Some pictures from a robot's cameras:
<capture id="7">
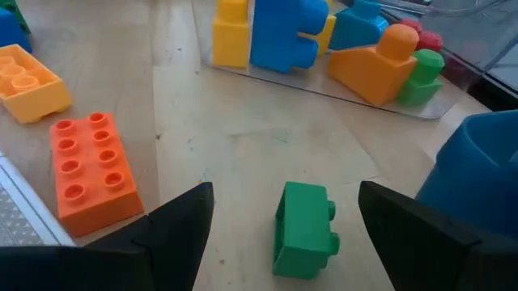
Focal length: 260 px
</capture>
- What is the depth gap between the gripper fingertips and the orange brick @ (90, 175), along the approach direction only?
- 1.6 centimetres
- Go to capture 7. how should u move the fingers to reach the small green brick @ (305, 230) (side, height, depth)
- 0.8 centimetres right / 1.3 centimetres down / 0.9 centimetres back
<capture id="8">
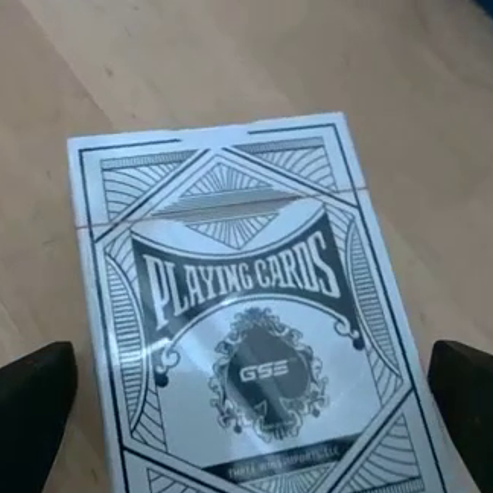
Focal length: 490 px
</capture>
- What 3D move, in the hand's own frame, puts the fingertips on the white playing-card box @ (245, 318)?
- 0.2 centimetres left / 1.5 centimetres up / 1.0 centimetres back
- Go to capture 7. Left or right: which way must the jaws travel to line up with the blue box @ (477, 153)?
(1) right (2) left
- (1) right
